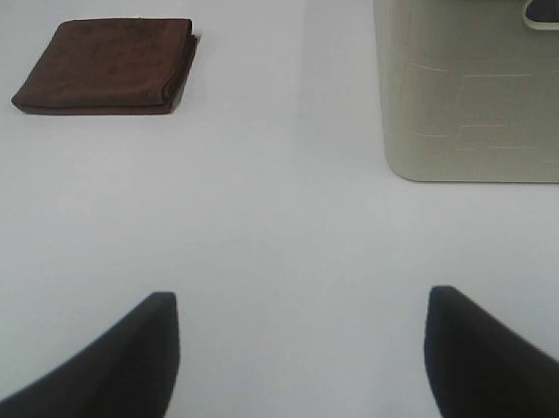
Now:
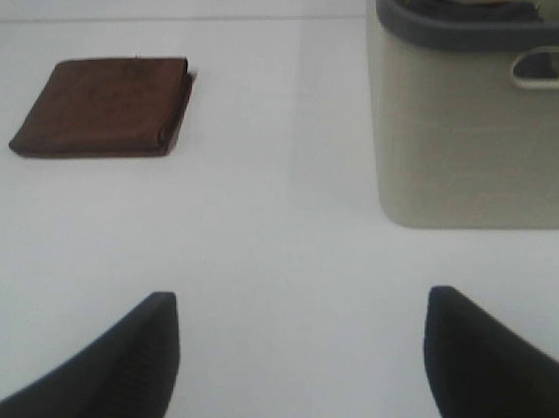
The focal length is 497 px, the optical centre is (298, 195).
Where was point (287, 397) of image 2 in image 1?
[291, 344]
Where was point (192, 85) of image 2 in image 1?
[197, 46]
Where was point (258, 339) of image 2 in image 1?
[262, 289]
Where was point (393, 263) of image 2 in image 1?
[397, 218]
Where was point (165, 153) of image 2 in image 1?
[170, 111]
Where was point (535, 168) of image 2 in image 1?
[544, 120]
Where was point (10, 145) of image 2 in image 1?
[13, 101]
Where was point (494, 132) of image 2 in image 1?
[504, 80]
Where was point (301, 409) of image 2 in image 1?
[305, 355]
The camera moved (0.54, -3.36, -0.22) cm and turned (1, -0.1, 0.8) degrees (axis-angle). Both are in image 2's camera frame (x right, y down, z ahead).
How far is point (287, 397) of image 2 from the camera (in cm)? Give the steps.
In image 1: (291, 344)
Lens distortion: small
Corrected for the turn = (291, 344) rotated by (-1, 0.1, -0.8) degrees = (294, 354)
Parallax in y = 354 - 397 = -43 px
Pixels from centre = 354 - 195 = 159 px
Depth = (focal length * move down - pixels from centre * move ahead) / parallax = (497 * (-3.36) - 159 * (-0.22)) / (-43) = (-1669.92 - (-34.98)) / (-43) = -1634.94 / (-43) = 38.0 cm
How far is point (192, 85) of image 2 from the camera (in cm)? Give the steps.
In image 1: (197, 46)
Lens distortion: small
Corrected for the turn = (197, 46) rotated by (-1, 0.1, -0.8) degrees = (196, 57)
Parallax in y = 57 - 85 = -28 px
Pixels from centre = 57 - 195 = -138 px
Depth = (focal length * move down - pixels from centre * move ahead) / parallax = (497 * (-3.36) - (-138) * (-0.22)) / (-28) = (-1669.92 - 30.36) / (-28) = -1700.28 / (-28) = 60.7 cm
